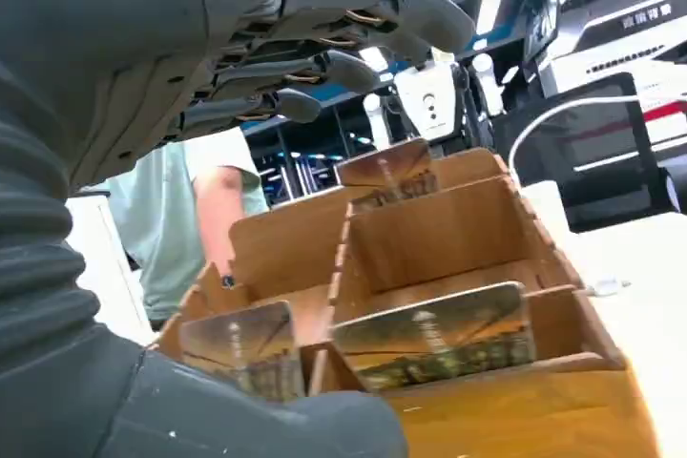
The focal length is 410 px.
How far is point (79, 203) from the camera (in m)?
0.654
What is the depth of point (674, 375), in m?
0.208
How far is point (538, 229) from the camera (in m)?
0.182
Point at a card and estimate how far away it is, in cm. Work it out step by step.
Pixel: (453, 336)
Opposite edges: (347, 360), (527, 320)
Apparent size = √((527 − 347)² + (360 − 320)²) = 184 px
Real size ≈ 5.3 cm
Distance from the camera = focal length × real size / apparent size = 410 × 5.3 / 184 = 11.8 cm
